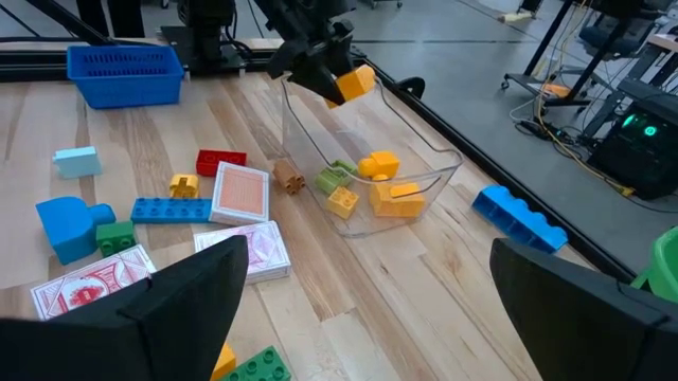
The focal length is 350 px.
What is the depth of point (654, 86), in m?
2.506
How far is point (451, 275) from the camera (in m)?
0.428
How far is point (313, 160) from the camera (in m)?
0.451
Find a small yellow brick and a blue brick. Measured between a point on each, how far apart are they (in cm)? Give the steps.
Small yellow brick: at (342, 200), depth ~ 41.0 cm
Blue brick: at (523, 225), depth ~ 48.3 cm
Difference in the image plane ~ 25.8 cm
Depth difference = 48.3 - 41.0 = 7.3 cm
Straight-line distance = sqrt(difference in the image plane**2 + depth difference**2) = sqrt(25.8**2 + 7.3**2) = 26.8 cm
